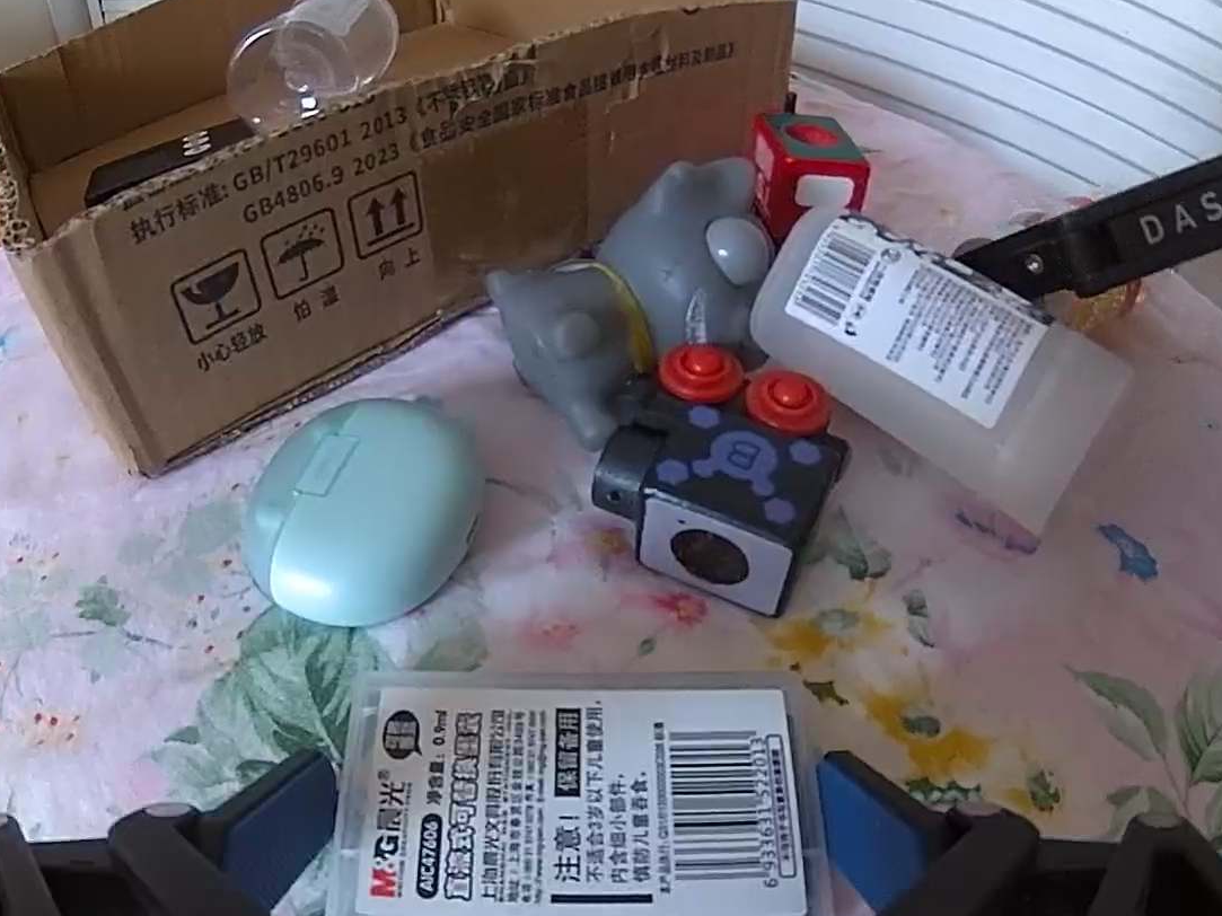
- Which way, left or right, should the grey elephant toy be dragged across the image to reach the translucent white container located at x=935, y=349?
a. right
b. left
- a.
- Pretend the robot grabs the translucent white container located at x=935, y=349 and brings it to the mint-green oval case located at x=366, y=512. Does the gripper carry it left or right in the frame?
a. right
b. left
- b.
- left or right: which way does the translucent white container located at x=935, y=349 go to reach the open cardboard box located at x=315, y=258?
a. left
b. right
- a.
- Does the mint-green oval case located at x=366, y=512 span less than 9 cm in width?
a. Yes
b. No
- a.
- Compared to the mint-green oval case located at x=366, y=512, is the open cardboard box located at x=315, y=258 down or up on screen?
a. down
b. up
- b.
